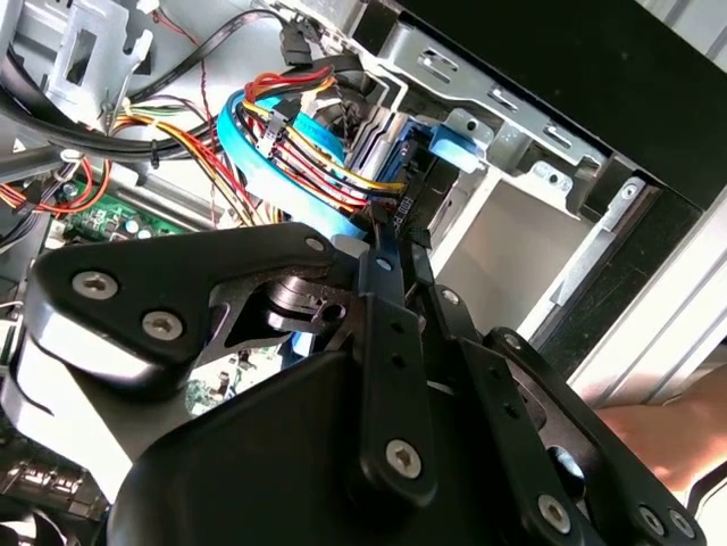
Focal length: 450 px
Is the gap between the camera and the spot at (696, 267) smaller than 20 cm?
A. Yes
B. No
B. No
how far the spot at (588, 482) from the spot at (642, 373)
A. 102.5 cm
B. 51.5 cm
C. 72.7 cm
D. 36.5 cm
D. 36.5 cm
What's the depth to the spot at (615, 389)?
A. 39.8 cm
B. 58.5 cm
A. 39.8 cm
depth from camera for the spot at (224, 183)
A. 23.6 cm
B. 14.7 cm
A. 23.6 cm
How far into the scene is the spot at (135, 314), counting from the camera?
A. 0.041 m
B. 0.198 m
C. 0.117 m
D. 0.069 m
D. 0.069 m
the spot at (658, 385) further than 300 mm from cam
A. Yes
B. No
A. Yes
